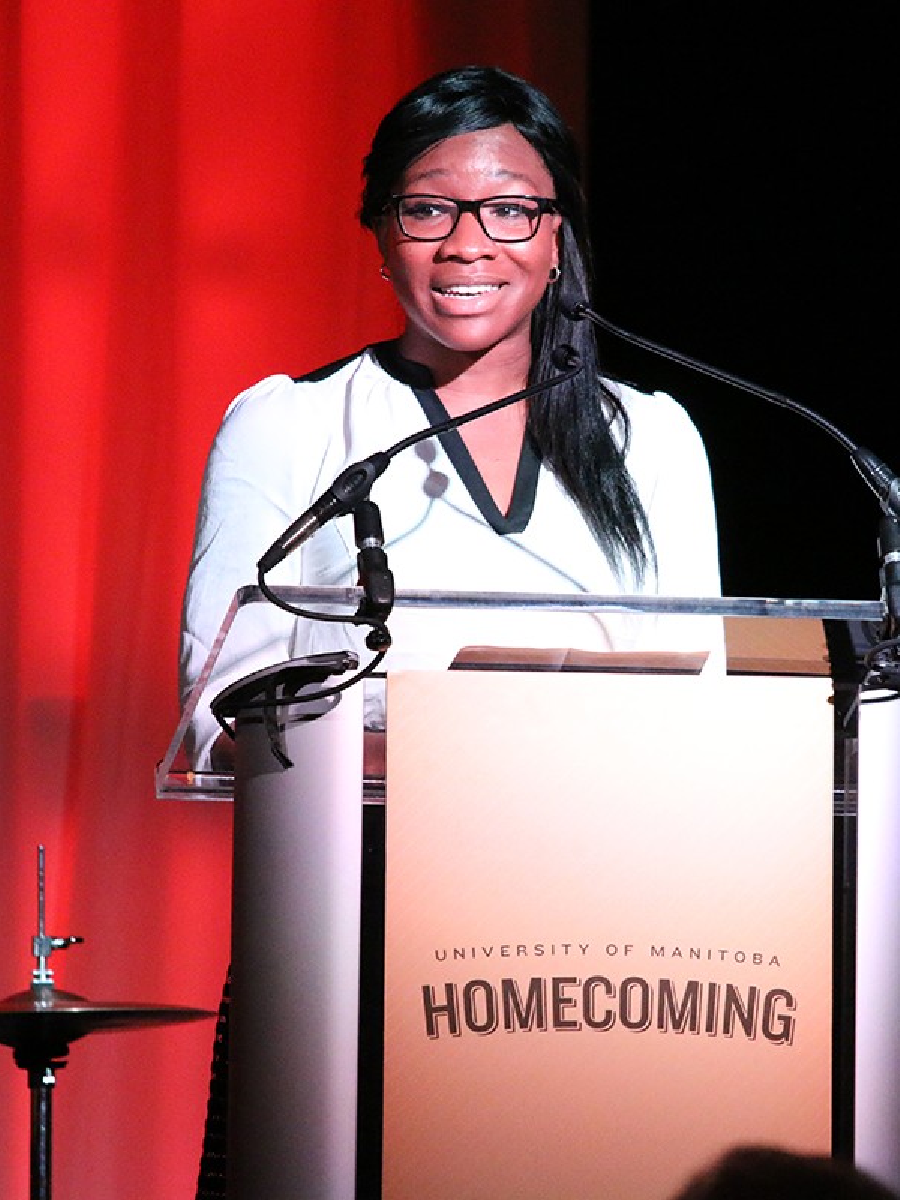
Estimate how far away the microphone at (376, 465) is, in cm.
751.3
